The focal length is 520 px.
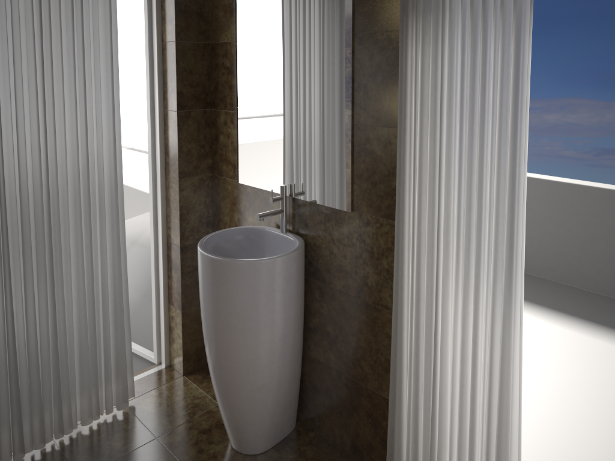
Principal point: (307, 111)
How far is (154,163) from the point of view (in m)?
2.82

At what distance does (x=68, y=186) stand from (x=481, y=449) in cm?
191

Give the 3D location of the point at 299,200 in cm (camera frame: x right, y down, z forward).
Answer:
(-4, 40, 234)

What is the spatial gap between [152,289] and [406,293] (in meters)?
1.58

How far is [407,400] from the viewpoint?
6.27ft

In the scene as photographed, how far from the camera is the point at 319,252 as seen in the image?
2.26m

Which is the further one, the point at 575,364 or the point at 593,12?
the point at 593,12

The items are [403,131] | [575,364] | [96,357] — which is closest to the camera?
[403,131]

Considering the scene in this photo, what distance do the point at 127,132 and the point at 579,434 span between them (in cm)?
270

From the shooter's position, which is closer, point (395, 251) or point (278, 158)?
point (395, 251)

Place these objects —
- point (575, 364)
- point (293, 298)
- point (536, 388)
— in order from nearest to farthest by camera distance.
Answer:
point (293, 298)
point (536, 388)
point (575, 364)

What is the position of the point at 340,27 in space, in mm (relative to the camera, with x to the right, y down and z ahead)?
(132, -337, 2086)

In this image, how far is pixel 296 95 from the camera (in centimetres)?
229

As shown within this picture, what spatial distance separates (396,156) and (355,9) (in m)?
0.59

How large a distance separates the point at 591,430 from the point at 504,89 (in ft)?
6.19

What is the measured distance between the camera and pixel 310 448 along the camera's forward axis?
7.41 feet

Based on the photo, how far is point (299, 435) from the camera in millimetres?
2335

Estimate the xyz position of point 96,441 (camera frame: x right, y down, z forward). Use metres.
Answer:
(-0.93, 1.47, 2.30)

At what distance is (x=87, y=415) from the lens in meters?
2.37

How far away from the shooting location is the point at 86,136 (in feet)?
7.58

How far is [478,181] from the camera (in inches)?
65.4

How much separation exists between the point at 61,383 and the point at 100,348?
0.66 feet

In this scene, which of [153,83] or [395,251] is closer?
[395,251]
